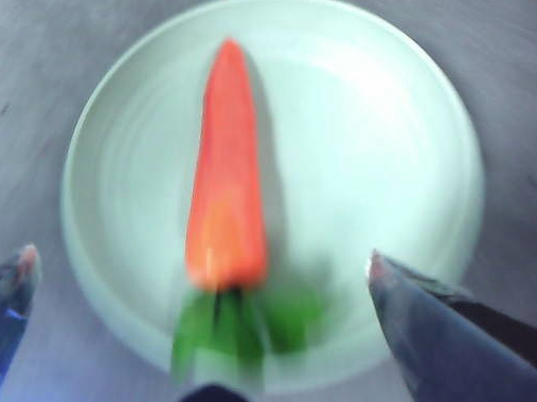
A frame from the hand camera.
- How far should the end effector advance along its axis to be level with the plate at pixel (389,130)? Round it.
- 12cm more.
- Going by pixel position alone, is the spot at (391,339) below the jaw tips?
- Yes.
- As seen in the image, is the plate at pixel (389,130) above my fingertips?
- Yes.
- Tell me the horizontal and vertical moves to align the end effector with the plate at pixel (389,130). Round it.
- Shift 9cm right and 0cm up.
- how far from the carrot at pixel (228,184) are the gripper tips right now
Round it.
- Distance is 9cm.
